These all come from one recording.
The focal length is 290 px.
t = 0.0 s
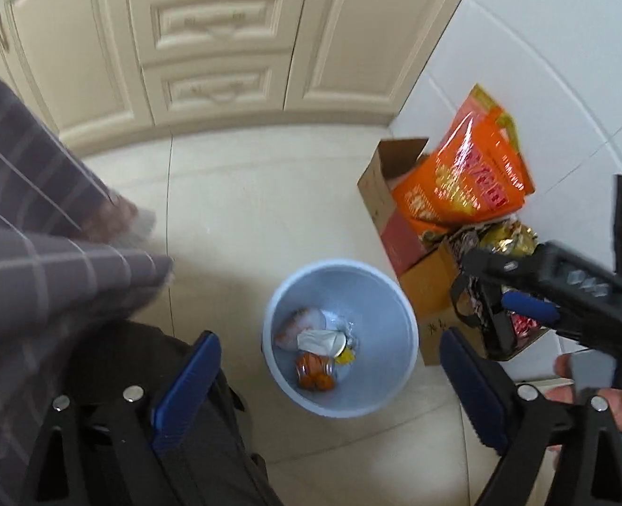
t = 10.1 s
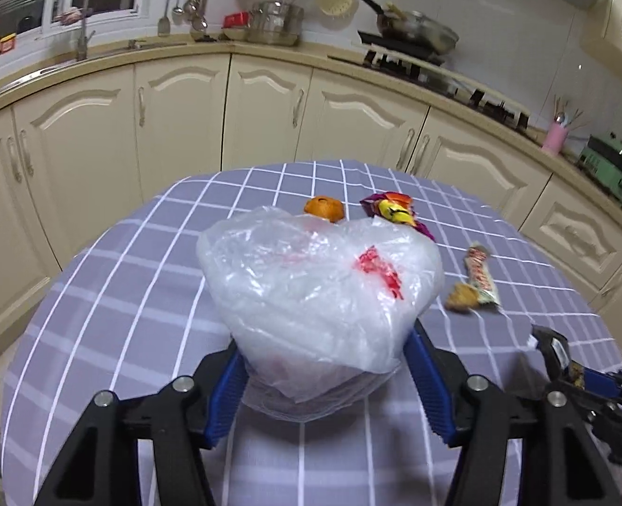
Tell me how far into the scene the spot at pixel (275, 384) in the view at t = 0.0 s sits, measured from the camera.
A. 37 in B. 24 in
B.
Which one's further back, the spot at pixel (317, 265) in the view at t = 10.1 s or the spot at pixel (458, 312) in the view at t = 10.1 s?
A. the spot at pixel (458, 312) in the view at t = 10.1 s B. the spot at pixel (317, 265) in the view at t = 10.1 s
A.
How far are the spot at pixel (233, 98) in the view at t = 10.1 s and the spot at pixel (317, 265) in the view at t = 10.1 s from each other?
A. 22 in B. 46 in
B.
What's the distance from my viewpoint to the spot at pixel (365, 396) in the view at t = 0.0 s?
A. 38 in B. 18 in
B.
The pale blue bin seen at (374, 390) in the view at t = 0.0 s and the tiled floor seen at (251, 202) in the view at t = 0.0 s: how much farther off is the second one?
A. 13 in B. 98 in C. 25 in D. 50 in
A.
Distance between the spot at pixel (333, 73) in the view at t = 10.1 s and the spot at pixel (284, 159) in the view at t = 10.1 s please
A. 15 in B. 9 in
A.
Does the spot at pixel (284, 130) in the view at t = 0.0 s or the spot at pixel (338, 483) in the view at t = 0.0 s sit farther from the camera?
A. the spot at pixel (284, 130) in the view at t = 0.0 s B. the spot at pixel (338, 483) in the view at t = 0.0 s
A.
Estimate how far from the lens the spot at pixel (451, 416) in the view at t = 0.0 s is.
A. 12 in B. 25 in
B.
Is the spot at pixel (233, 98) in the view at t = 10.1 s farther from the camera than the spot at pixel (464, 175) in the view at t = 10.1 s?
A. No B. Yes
B.
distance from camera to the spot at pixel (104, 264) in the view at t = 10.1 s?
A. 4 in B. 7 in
B.
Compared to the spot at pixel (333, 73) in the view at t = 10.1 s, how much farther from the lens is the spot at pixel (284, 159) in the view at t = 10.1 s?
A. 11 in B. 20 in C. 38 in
A.
